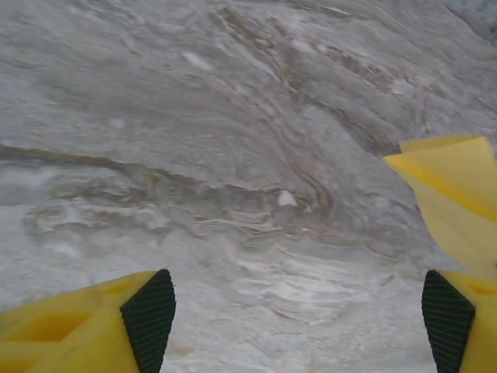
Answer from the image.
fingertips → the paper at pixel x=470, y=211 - 7.0 inches.
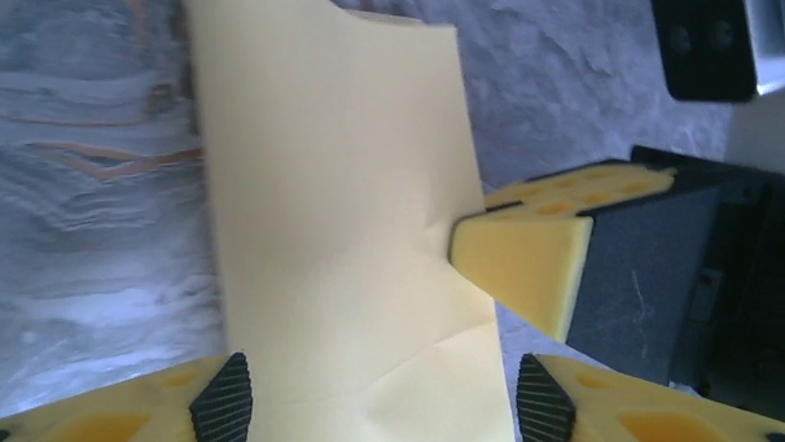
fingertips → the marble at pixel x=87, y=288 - 2.7 inches.
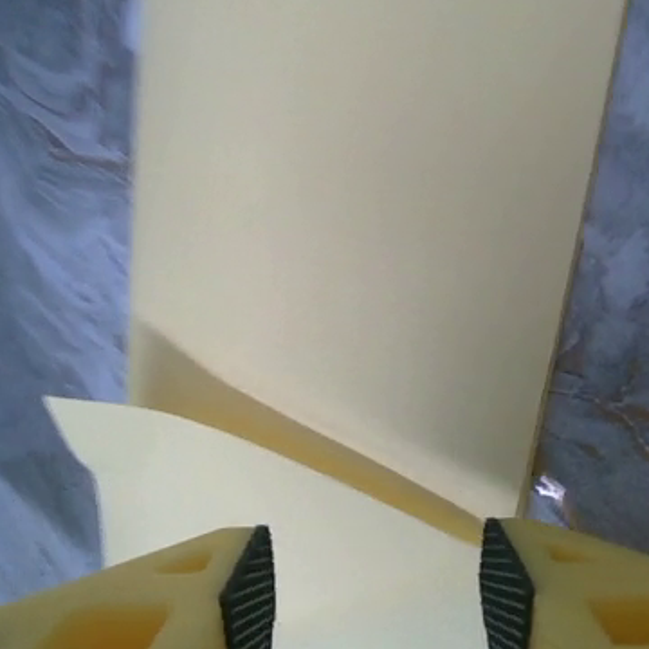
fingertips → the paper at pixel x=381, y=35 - 2.9 inches.
